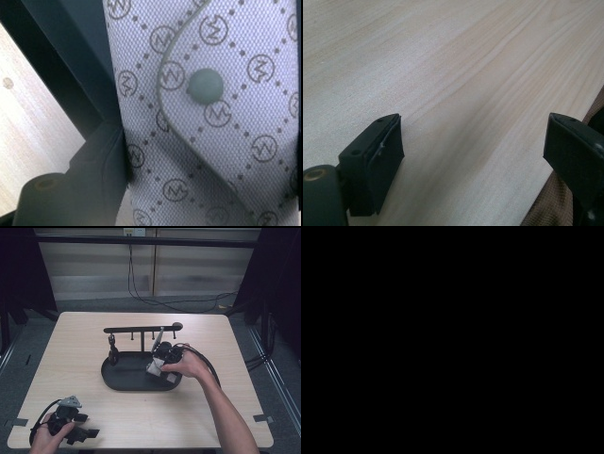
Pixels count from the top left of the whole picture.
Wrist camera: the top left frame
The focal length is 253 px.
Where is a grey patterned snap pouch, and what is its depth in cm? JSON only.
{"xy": [200, 94], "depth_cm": 6.4}
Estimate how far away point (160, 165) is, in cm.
7.2
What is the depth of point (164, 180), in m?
0.07
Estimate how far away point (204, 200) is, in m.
0.07
